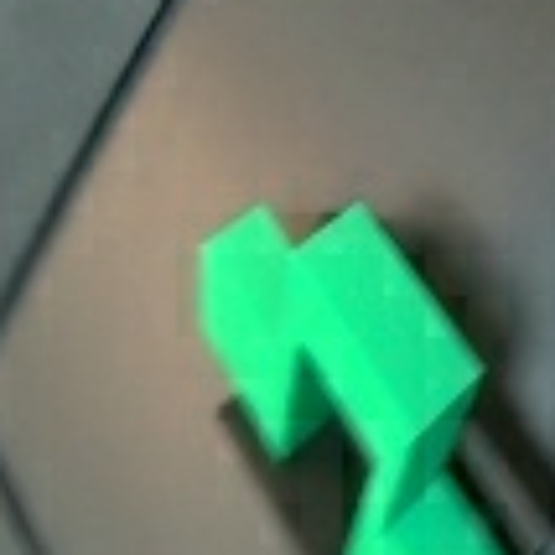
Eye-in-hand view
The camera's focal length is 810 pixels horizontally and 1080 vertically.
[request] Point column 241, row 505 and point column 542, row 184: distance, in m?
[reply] They're about 0.179 metres apart.
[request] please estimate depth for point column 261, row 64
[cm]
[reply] 38.5 centimetres.
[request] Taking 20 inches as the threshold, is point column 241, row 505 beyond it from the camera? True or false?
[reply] False
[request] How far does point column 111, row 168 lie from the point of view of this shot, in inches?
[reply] The camera is 17.2 inches from point column 111, row 168.
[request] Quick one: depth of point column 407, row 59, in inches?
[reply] The camera is 13.5 inches from point column 407, row 59.
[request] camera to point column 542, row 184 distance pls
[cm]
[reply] 30.9 centimetres, roughly.
